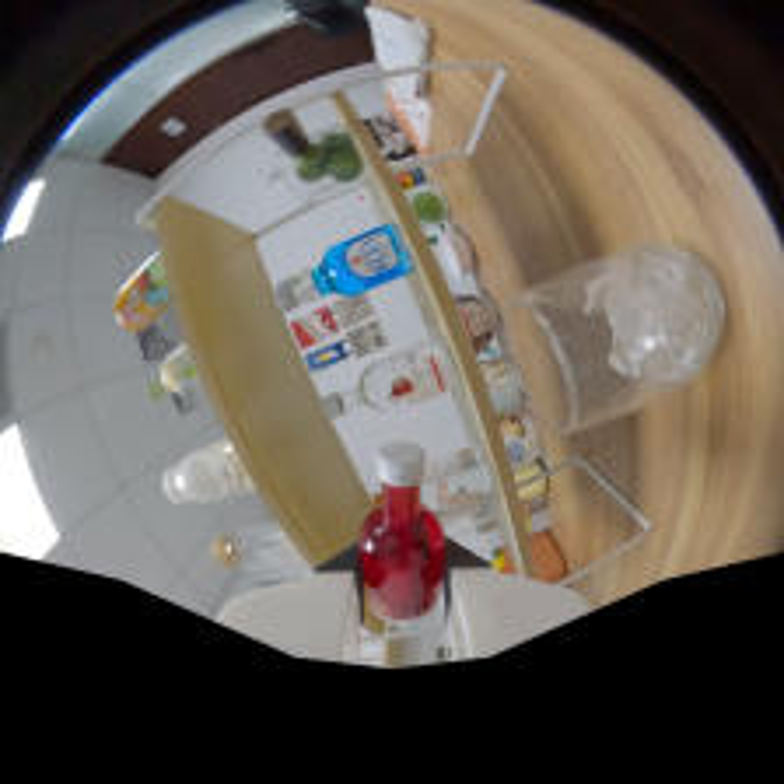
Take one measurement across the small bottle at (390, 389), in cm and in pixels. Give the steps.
True span: about 3.3 cm
Opposite edges: (380, 363), (398, 409)
Span in pixels = sqrt((398 - 380)^2 + (409 - 363)^2) = 49 px
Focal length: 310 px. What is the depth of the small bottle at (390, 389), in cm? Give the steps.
Distance = focal length * true span / span in pixels = 310 * 3.3 / 49 = 20.9 cm
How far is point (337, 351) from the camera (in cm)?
202.3
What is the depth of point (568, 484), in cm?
48.5
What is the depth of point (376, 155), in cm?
15.0
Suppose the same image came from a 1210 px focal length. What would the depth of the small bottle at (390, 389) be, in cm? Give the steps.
Distance = focal length * true span / span in pixels = 1210 * 3.3 / 49 = 81.5 cm
